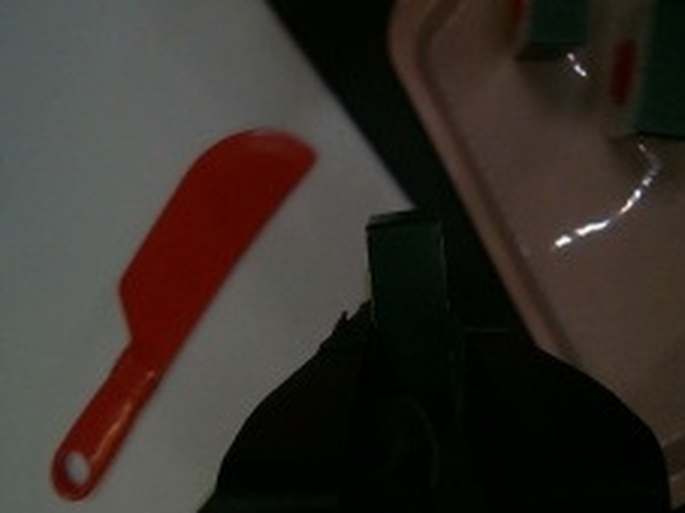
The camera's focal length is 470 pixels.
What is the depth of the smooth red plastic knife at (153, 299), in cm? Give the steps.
True span ~ 4.0 cm
Edge pixels: (122, 278), (194, 327)
Span in pixels = sqrt((194 - 122)**2 + (327 - 278)**2) = 87 px
Depth = focal length * true span / span in pixels = 470 * 4.0 / 87 = 21.6 cm
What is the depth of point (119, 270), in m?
0.230
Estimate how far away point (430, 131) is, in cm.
20.3
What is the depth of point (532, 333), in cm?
21.4
